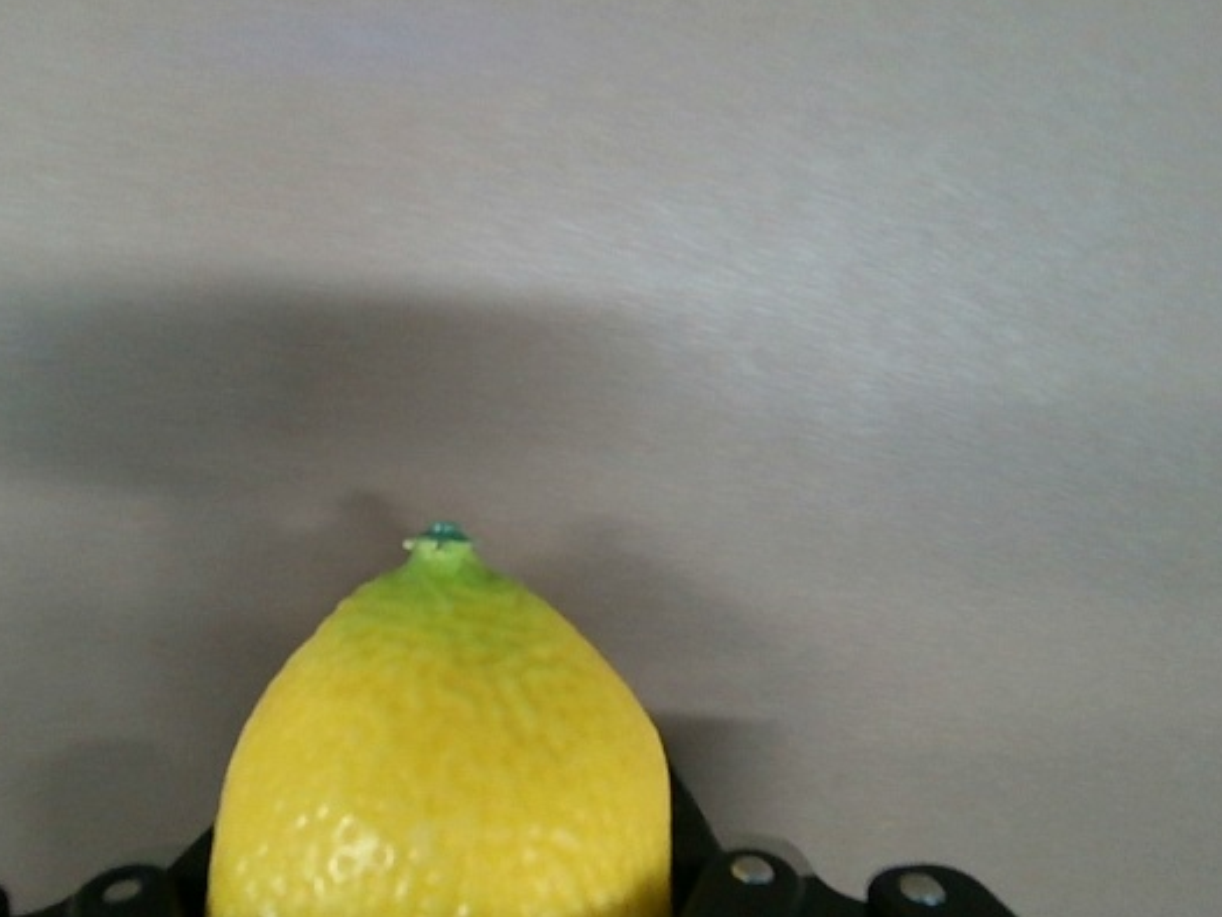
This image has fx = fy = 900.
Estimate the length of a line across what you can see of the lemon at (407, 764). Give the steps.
Physical span ~ 5.3 cm
Endpoints: (231, 764), (664, 764)
Span in the image = 664 - 231 = 433 px
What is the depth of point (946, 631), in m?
0.157
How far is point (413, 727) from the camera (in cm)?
10.0
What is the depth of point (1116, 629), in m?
0.157
